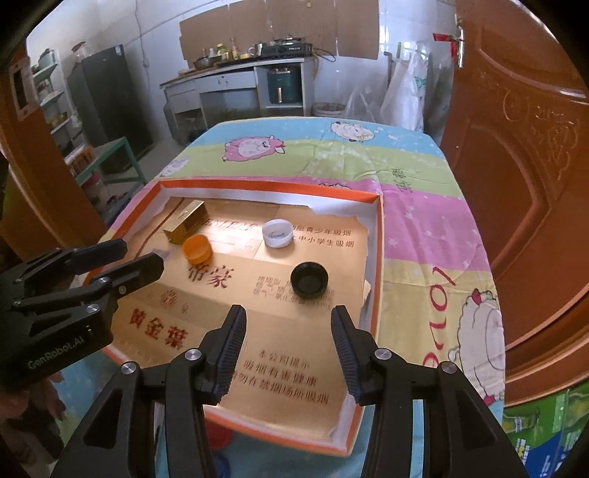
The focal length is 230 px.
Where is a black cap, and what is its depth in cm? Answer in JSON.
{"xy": [309, 279], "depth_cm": 18.5}
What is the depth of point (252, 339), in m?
0.169
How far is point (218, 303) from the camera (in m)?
0.189
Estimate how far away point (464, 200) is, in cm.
26.1
